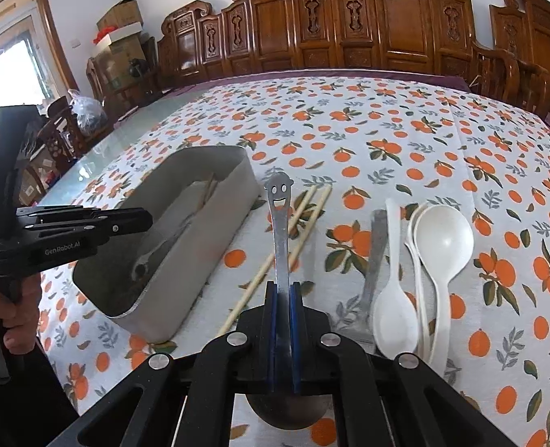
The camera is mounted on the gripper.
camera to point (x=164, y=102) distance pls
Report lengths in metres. 0.823 m
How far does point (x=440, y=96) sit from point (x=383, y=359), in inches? 22.1 in
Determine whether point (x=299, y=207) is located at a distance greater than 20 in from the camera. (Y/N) N
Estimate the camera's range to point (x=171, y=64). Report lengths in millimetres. 1555 mm
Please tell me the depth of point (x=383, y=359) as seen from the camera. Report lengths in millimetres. 70 mm
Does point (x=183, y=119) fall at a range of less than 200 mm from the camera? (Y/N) N
